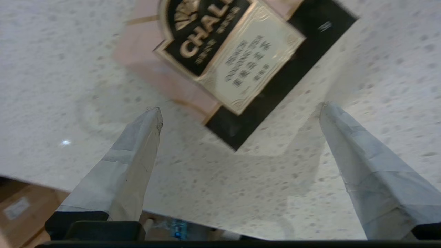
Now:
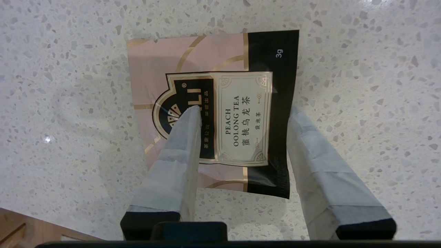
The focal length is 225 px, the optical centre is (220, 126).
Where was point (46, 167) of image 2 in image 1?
[31, 124]
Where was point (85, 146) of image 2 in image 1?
[63, 97]
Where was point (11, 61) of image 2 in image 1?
out of view
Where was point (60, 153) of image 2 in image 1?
[42, 107]
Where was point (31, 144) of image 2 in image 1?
[17, 103]
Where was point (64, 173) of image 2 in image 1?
[48, 127]
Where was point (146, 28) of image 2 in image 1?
out of view
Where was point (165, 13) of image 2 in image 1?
out of view
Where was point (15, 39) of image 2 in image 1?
out of view
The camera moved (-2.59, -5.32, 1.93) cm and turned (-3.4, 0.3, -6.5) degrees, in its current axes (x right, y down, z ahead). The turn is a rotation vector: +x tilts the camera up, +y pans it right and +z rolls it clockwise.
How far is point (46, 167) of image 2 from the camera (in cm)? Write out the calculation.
Same point in image 1: (31, 124)
Lens distortion: small
With the camera's turn undone = (31, 124) rotated by (3.4, -0.3, 6.5) degrees = (30, 89)
Shift in y = 89 - 167 = -78 px
Pixels from centre = 89 - 126 = -37 px
Depth = (focal length * move down - pixels from centre * move ahead) / shift = (225 * (-5.32) - (-37) * 1.93) / (-78) = (-1197 - (-71.41)) / (-78) = -1125.59 / (-78) = 14.4 cm
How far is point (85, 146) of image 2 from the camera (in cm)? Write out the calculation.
Same point in image 1: (63, 97)
Lens distortion: small
With the camera's turn undone = (63, 97) rotated by (3.4, -0.3, 6.5) degrees = (64, 65)
Shift in y = 65 - 146 = -81 px
Pixels from centre = 65 - 126 = -61 px
Depth = (focal length * move down - pixels from centre * move ahead) / shift = (225 * (-5.32) - (-61) * 1.93) / (-81) = (-1197 - (-117.73)) / (-81) = -1079.27 / (-81) = 13.3 cm
